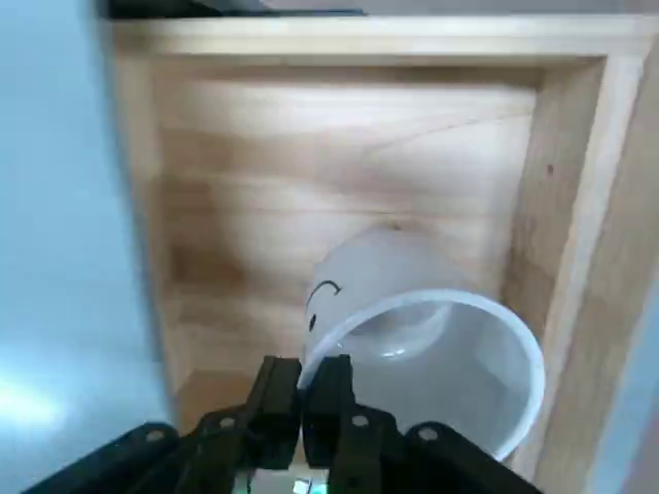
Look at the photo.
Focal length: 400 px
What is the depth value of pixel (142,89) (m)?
0.274
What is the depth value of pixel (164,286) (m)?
0.328
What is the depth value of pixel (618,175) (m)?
0.192
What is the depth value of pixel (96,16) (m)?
0.130
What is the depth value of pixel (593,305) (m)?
0.214
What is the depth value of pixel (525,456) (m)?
0.273
